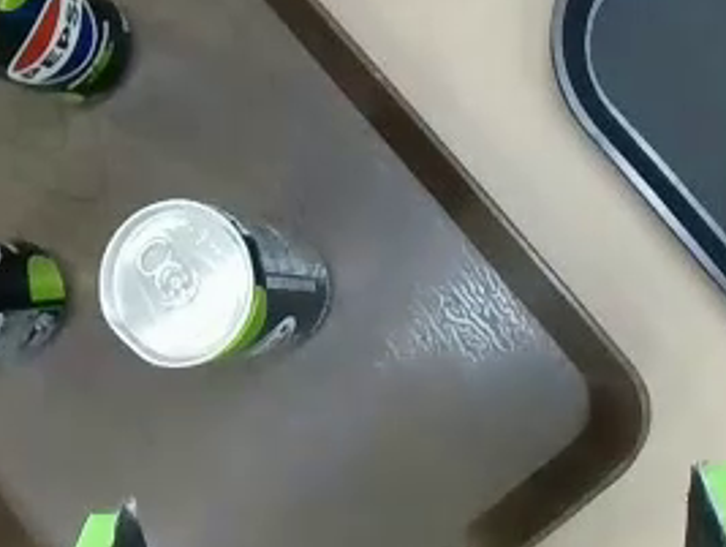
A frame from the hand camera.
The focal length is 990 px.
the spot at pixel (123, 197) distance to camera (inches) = 17.1
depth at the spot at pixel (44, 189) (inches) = 17.5
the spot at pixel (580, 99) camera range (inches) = 15.7
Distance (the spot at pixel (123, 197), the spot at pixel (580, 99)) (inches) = 8.1
